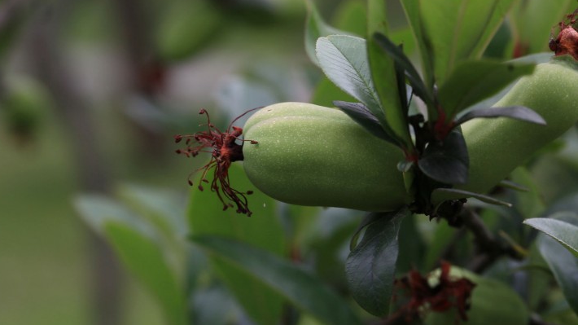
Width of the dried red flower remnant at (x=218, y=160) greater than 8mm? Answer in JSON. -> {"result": true}
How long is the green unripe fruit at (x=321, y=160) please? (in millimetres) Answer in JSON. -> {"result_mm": 38}
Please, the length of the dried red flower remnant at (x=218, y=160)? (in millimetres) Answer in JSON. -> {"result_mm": 26}
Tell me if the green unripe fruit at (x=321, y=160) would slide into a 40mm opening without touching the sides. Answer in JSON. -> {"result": true}
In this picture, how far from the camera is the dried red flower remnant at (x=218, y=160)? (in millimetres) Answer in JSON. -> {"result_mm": 271}
